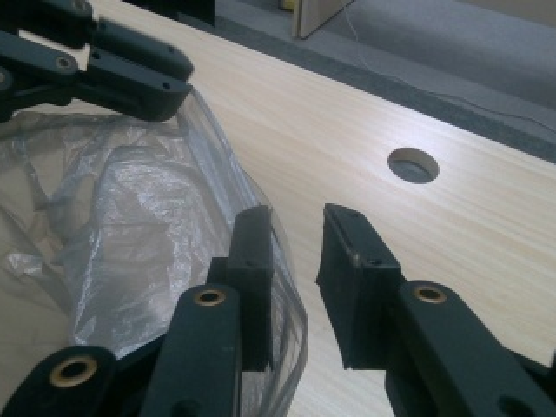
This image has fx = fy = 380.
lens-to-point at [508, 211] distance: 35.3 cm
farthest of the point at [489, 52] and the point at [391, 98]: The point at [489, 52]
depth of the point at [296, 99]: 44.0 cm
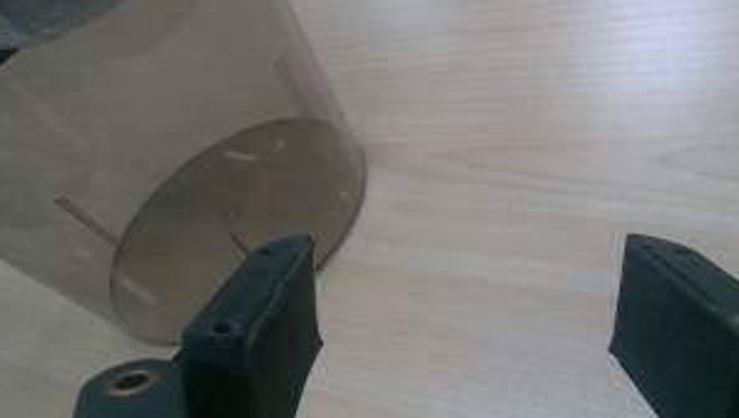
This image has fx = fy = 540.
lens-to-point at [675, 207] distance: 18.1 cm
farthest of the point at [26, 167] and the point at [633, 103]: The point at [633, 103]
depth of the point at [605, 230]: 18.6 cm
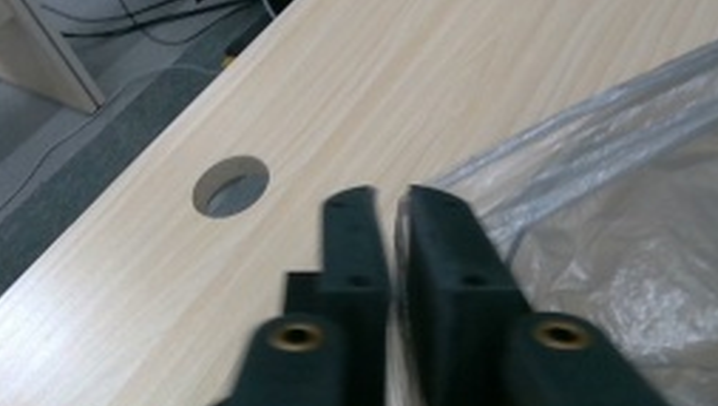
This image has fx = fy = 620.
lens-to-point at [674, 24] distance: 37.1 cm
farthest of the point at [361, 265] and the point at [151, 132]: The point at [151, 132]
depth of the point at [401, 95]: 39.0 cm
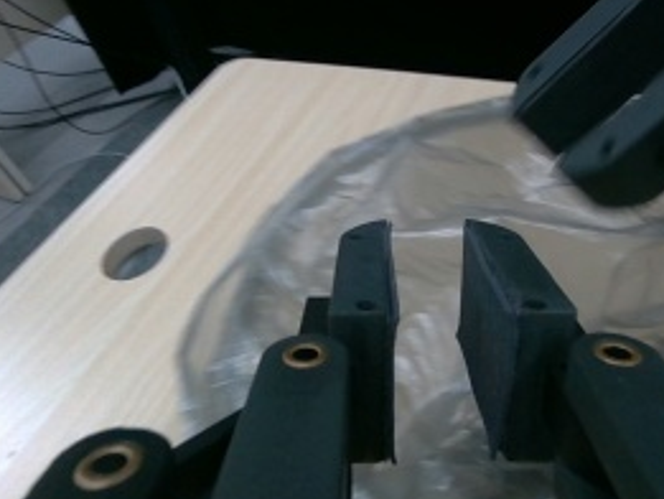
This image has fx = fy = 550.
lens-to-point at [270, 105] distance: 50.3 cm
farthest of the point at [385, 95] and the point at [527, 403]: The point at [385, 95]
depth of the point at [443, 98]: 45.4 cm
